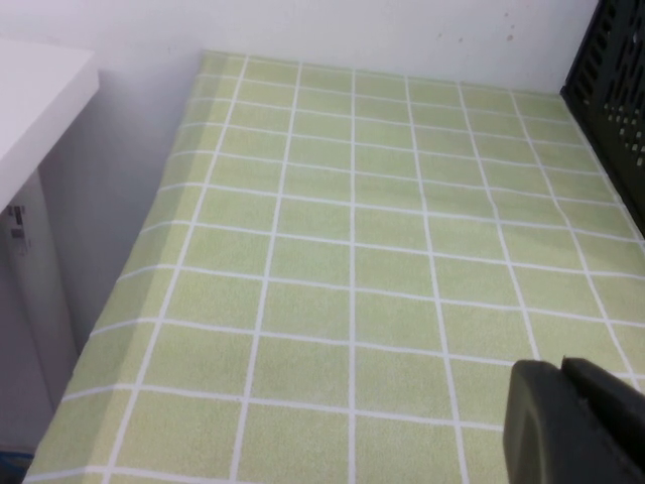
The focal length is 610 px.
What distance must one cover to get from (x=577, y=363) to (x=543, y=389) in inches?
0.61

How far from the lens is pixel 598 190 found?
46.1 centimetres

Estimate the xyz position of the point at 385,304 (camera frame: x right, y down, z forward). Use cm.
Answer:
(3.4, 3.1, 33.7)

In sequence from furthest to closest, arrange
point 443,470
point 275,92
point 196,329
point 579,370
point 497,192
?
1. point 275,92
2. point 497,192
3. point 196,329
4. point 443,470
5. point 579,370

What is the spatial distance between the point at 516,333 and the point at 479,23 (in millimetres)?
325

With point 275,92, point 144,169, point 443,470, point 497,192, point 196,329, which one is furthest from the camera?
point 144,169

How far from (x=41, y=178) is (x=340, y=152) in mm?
363

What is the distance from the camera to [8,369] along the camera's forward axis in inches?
30.70

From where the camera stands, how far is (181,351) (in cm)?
29.2

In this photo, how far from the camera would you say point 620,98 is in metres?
0.476

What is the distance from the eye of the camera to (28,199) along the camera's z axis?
23.36 inches

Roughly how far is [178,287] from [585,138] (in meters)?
0.374

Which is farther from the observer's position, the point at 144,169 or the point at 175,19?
the point at 144,169

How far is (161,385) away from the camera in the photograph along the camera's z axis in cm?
27.6

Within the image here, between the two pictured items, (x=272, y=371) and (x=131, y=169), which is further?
(x=131, y=169)

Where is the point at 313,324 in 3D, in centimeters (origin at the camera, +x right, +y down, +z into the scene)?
(-0.5, 4.0, 31.8)

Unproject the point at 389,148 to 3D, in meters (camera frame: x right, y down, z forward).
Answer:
(0.050, -0.076, 0.471)

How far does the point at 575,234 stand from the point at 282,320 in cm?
21.7

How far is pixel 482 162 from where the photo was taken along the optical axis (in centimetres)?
47.1

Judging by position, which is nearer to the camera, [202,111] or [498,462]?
[498,462]

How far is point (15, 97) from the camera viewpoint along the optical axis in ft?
1.437

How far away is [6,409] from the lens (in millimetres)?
833

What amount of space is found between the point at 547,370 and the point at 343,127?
0.398 meters
